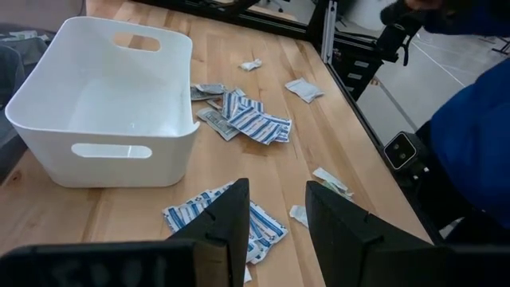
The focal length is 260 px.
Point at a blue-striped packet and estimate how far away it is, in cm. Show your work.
Pixel: (249, 120)
Endpoints: (237, 113), (276, 137)
Apparent span = sqrt((276 - 237)**2 + (137 - 113)**2) = 46 px
Physical span ~ 6.4 cm
Distance from the camera = focal length * physical span / apparent span = 260 * 6.4 / 46 = 36.2 cm
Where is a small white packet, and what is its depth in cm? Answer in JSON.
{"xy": [247, 66], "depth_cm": 48.7}
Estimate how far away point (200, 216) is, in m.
0.072
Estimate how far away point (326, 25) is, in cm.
63.1
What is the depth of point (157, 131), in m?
0.314
